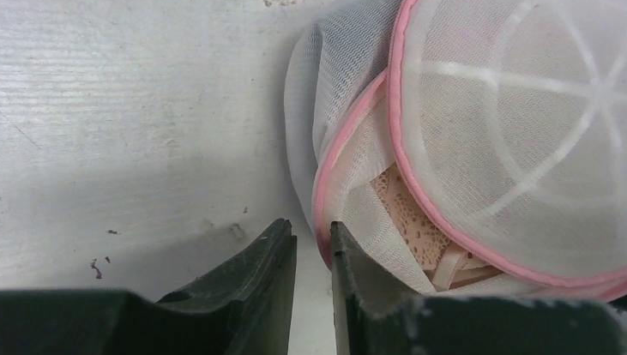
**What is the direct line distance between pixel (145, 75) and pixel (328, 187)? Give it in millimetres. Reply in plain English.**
Going straight from pixel (145, 75) to pixel (328, 187) covers 92 millimetres.

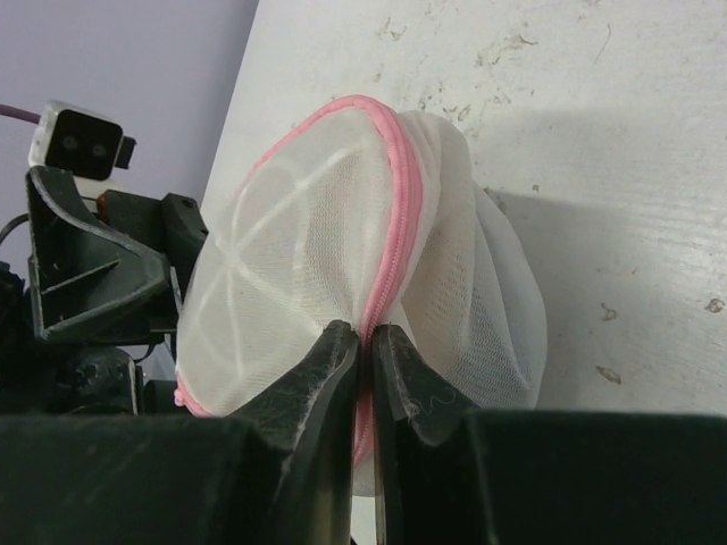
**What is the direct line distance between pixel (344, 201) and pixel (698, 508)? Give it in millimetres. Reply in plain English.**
Going straight from pixel (344, 201) to pixel (698, 508) covers 145 millimetres.

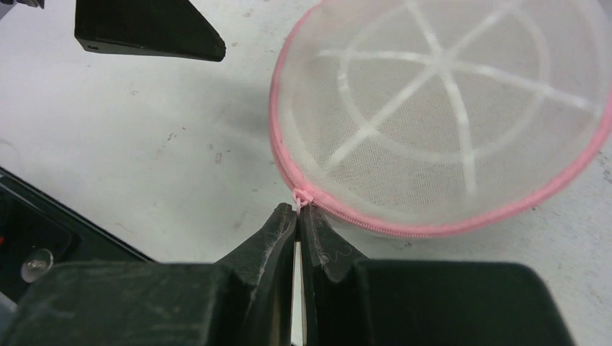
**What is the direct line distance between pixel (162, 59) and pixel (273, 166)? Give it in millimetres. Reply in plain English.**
Going straight from pixel (162, 59) to pixel (273, 166) covers 204 millimetres.

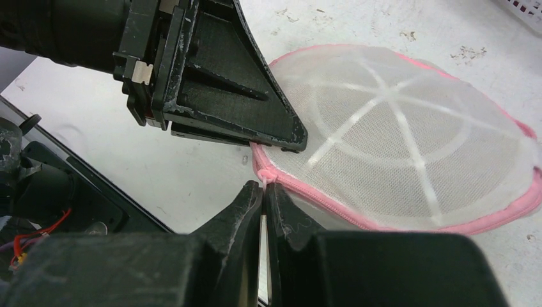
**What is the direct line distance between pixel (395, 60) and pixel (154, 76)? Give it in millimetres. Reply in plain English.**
Going straight from pixel (395, 60) to pixel (154, 76) covers 152 millimetres.

